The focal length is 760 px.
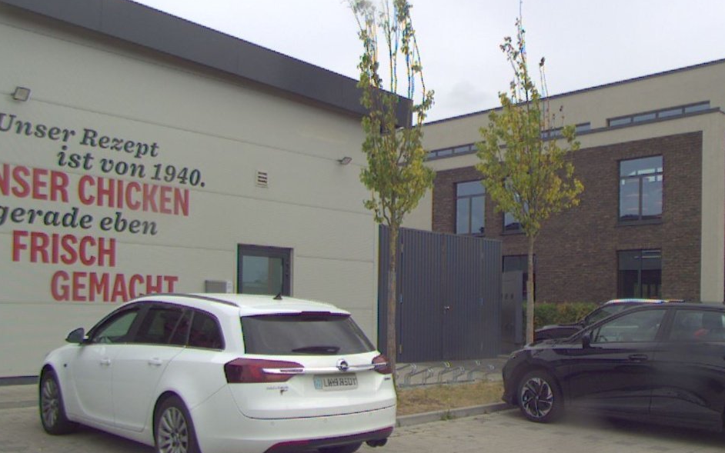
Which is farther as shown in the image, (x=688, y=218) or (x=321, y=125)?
(x=688, y=218)

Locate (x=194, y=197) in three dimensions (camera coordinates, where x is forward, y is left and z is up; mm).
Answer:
(13985, 2981, 482)

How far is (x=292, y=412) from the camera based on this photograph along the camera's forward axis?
5.65 metres

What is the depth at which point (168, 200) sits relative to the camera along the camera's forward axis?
44.8 ft

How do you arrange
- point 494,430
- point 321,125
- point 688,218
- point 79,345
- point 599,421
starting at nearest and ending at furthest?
point 79,345 < point 494,430 < point 599,421 < point 321,125 < point 688,218

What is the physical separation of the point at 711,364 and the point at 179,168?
954 centimetres

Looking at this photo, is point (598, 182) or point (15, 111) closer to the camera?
point (15, 111)

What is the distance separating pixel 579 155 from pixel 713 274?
604cm

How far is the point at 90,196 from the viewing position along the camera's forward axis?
12728 millimetres

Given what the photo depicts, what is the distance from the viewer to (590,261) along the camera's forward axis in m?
25.1

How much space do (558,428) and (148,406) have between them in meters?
4.57

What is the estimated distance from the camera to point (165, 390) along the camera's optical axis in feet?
20.3

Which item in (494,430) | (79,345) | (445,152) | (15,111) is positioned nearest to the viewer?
(79,345)

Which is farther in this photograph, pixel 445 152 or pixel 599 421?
pixel 445 152

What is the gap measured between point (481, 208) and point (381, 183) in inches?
759

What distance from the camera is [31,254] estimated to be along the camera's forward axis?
1205 cm

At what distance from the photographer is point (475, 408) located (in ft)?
31.6

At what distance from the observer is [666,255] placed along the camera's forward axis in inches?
908

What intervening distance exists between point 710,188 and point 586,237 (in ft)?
14.5

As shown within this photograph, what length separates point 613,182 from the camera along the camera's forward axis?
2484 cm

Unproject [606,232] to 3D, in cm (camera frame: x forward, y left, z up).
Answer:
(2466, -813, -19)

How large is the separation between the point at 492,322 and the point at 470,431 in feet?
39.0

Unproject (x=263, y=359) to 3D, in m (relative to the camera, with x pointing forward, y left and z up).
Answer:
(5.75, 0.74, -0.98)
